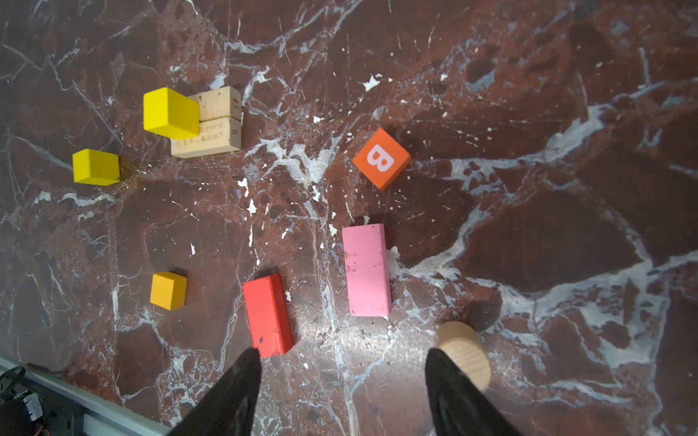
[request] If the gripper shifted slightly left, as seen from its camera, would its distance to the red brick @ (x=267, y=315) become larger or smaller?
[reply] smaller
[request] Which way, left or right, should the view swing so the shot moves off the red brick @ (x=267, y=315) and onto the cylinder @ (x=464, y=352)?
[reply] right
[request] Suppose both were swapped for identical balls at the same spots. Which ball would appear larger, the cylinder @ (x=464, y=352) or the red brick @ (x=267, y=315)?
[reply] the cylinder
